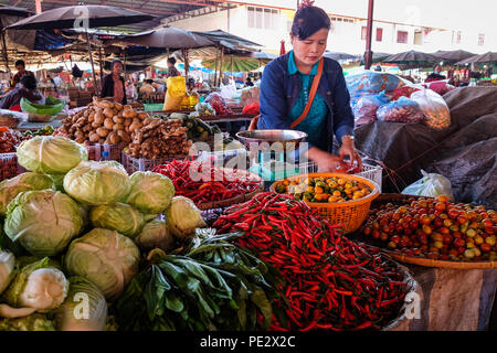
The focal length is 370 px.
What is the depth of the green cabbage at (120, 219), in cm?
134.8
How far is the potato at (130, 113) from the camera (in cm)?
379.7
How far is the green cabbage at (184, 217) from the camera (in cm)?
159.9
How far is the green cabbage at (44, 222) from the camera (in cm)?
119.3
